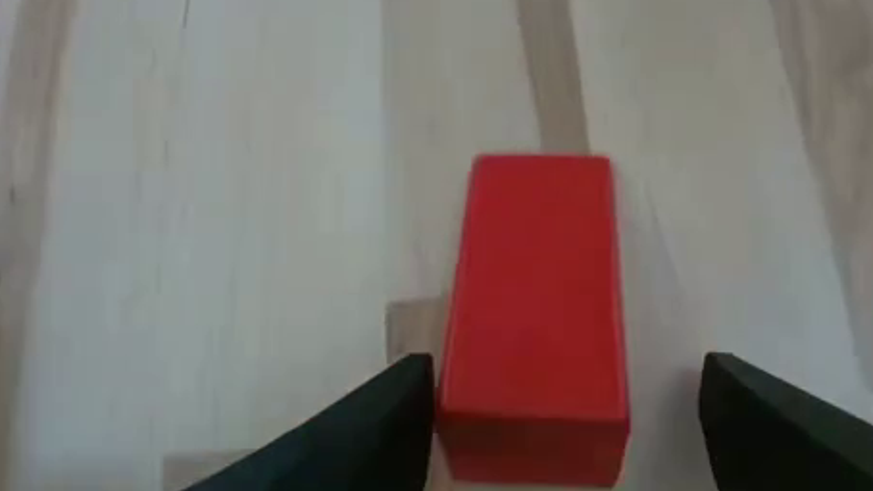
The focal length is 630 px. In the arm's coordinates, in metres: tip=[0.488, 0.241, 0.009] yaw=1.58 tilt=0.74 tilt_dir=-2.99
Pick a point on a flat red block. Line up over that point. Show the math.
Flat red block: at (533, 318)
Spot straight below the gripper: (570, 383)
Error right in the image ≈ -0.005 m
Error up in the image ≈ 0.008 m
Image right, in the arm's axes = (cos(yaw), sin(yaw)) = (cos(1.58), sin(1.58)) = (-0.009, 1.000)
Image up, in the arm's axes = (-sin(yaw), cos(yaw)) = (-1.000, -0.009)
Move = error right × image right + error up × image up = -0.005 × (-0.009, 1.000) + 0.008 × (-1.000, -0.009) = (-0.008, -0.005) m
Target = tip + move = (0.488, 0.241) + (-0.008, -0.005) = (0.480, 0.236) m
Length of the move = √((-0.008)² + (-0.005)²) = 0.009 m
Already lined up (within 0.02 m)? 0.009 < 0.02, so yes
